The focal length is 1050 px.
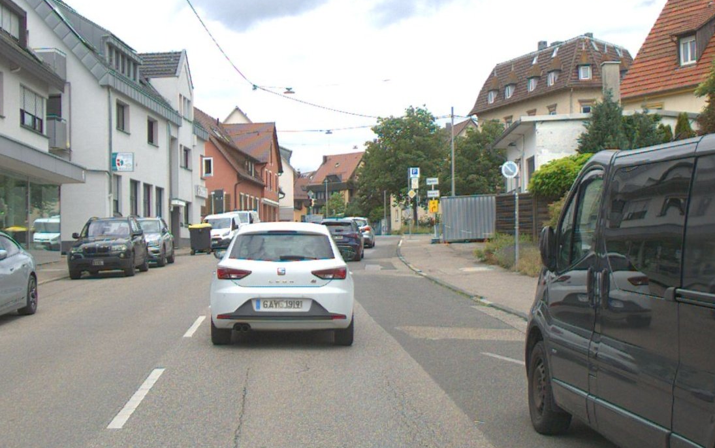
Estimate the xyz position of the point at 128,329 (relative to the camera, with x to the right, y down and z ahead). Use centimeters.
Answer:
(-330, 145, 1506)

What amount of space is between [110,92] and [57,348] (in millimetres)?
34315

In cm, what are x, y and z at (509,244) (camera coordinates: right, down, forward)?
(443, 56, 3101)

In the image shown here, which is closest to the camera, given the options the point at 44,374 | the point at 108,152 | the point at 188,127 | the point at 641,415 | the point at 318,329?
the point at 641,415

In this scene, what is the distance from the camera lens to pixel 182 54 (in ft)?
199

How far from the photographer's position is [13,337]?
14.5 meters

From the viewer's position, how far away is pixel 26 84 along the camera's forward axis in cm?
3649

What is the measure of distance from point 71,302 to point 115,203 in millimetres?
26136

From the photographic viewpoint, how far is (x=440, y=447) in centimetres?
721

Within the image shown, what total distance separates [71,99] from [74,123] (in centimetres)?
104

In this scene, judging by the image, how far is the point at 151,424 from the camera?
25.9 ft

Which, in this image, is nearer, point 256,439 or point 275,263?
point 256,439

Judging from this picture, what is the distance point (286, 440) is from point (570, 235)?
7.87ft

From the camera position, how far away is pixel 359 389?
9.44 metres

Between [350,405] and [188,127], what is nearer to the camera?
[350,405]

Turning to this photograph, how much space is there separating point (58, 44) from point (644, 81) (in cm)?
2734

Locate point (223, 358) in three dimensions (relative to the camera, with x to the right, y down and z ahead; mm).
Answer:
(-1482, 1413, 11592)

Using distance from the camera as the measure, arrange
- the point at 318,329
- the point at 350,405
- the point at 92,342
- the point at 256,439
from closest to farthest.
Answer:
the point at 256,439 → the point at 350,405 → the point at 318,329 → the point at 92,342

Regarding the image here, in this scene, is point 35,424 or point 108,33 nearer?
point 35,424

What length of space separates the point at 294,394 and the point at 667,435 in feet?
14.1

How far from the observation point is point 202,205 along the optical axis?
65.1 meters

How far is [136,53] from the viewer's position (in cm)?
5368

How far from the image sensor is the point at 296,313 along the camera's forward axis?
11821 millimetres
